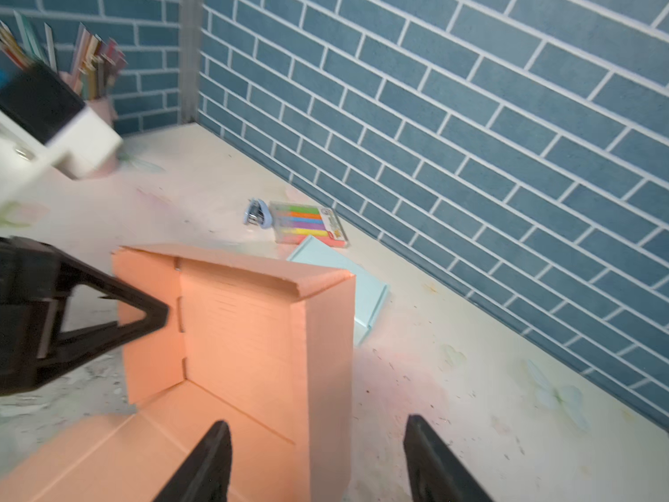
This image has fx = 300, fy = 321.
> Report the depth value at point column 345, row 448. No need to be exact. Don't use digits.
fifteen centimetres
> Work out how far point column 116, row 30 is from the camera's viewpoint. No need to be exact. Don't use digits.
fifty-five centimetres
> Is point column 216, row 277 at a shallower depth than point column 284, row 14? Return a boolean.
true
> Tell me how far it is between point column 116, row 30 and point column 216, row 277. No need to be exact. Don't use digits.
sixty-two centimetres
